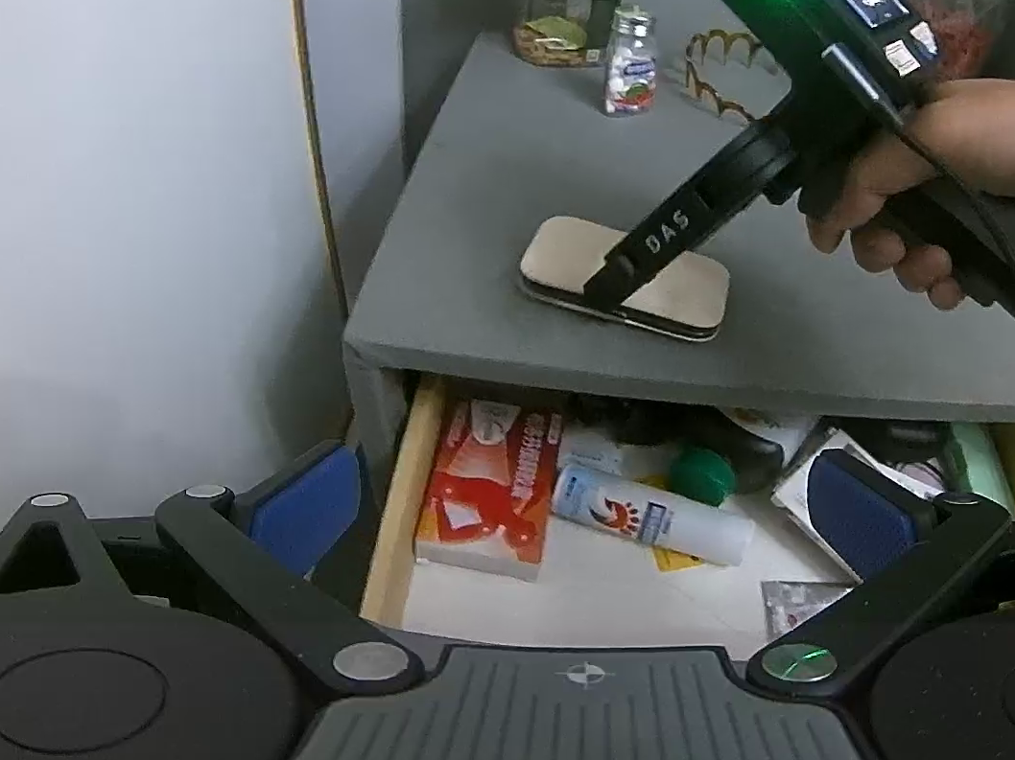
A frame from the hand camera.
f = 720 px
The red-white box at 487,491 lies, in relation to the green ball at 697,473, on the left side of it in the image.
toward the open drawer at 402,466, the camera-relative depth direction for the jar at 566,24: closer
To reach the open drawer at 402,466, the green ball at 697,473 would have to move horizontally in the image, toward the left.
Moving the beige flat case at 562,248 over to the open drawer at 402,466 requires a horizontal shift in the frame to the left.
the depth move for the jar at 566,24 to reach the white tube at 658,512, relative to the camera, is closer
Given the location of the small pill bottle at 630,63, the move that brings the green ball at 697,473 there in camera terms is 3.7 centimetres to the left, 28.7 centimetres up and 10.3 centimetres forward.
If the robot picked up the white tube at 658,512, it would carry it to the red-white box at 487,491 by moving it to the left in the frame.
